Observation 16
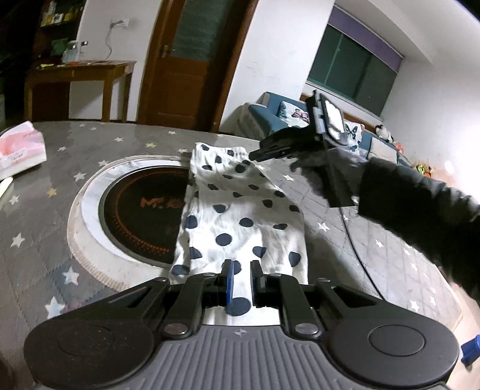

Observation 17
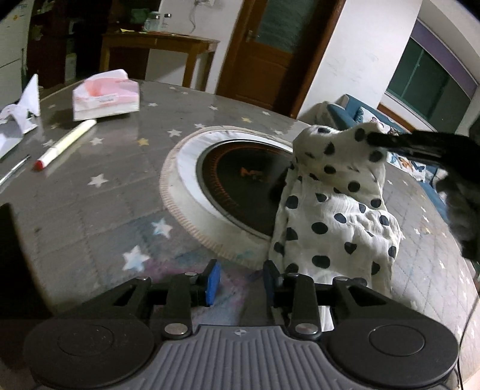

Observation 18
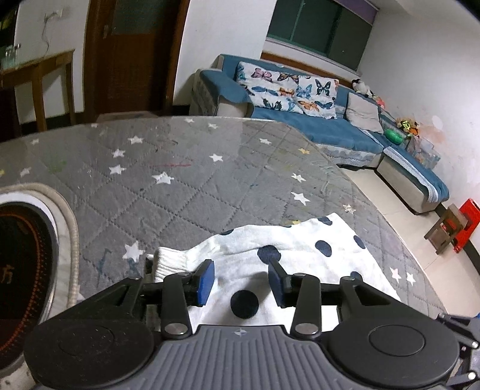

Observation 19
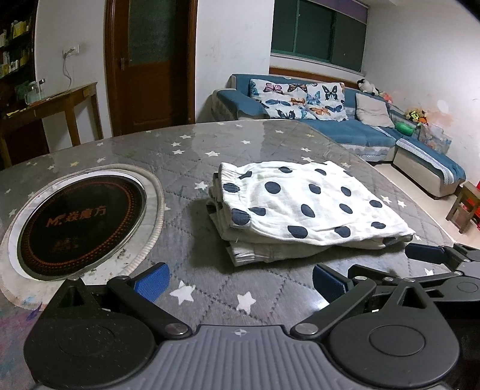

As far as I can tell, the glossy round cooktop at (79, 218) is 10.5 inches from the camera.
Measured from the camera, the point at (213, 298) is 7.6 inches away.
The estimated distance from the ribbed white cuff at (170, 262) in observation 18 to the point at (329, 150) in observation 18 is 72.8 inches.
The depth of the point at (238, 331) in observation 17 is 2.4 inches.
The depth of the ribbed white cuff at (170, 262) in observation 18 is 5.4 inches.
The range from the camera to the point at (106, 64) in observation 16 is 38.7 inches.
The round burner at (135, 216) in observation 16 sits 11.0 inches from the camera.
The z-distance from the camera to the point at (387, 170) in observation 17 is 22.1 inches.
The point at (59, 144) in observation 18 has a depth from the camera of 11.4 inches.
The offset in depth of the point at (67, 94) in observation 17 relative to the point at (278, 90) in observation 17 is -70.0 inches.
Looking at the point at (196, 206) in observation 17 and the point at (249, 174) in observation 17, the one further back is the point at (249, 174) in observation 17.
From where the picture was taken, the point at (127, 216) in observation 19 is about 11.0 inches away.
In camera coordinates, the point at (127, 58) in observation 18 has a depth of 60.3 inches.
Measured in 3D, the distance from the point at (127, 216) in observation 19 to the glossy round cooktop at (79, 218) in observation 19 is 3.3 inches.
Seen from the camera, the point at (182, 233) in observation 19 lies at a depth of 10.2 inches.
